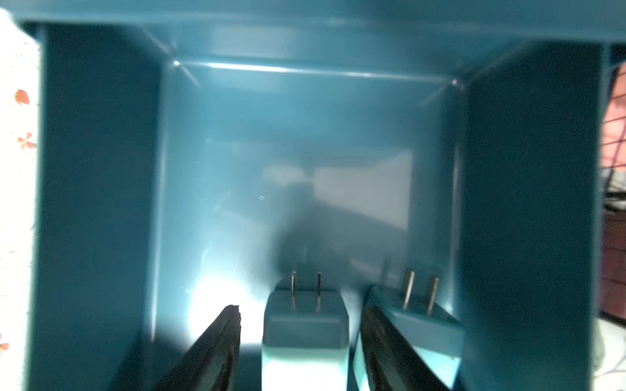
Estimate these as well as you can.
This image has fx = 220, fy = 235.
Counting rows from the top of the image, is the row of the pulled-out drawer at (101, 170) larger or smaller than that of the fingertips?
smaller
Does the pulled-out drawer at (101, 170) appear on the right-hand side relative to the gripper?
no
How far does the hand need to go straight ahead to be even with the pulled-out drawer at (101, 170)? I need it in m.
0.026m
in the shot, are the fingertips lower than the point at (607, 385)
no
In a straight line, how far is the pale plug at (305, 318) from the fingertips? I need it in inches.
0.3in
